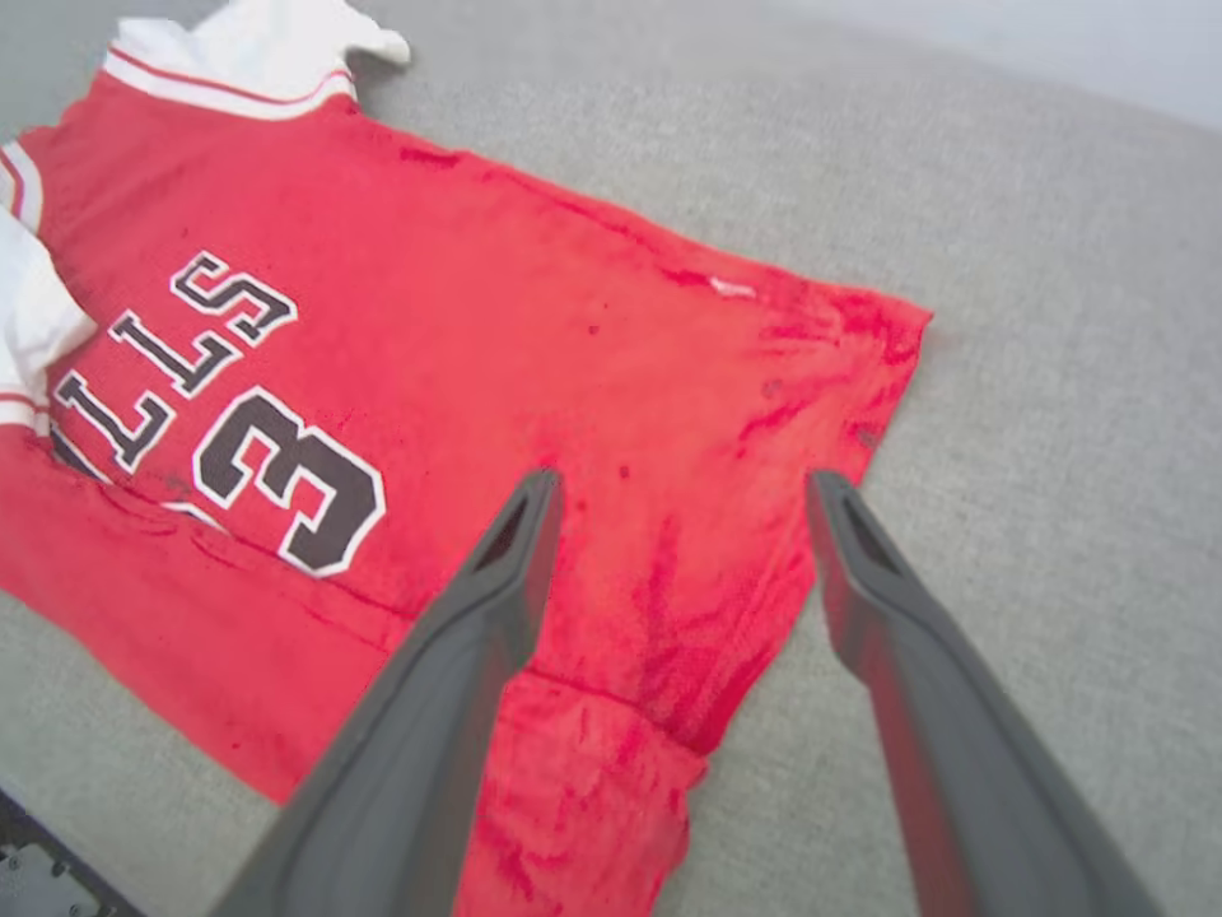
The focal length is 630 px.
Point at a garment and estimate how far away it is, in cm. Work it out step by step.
Position in the image: (402, 326)
Edge pixels: (205, 749), (513, 170)
Size in the image = √((513 - 205)² + (749 - 170)²) = 656 px
Actual size ≈ 24.7 cm
Depth = focal length · actual size / size in the image = 630 · 24.7 / 656 = 23.7 cm
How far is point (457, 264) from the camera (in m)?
0.260
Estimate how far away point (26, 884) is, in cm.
39.1
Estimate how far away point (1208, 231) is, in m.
0.268
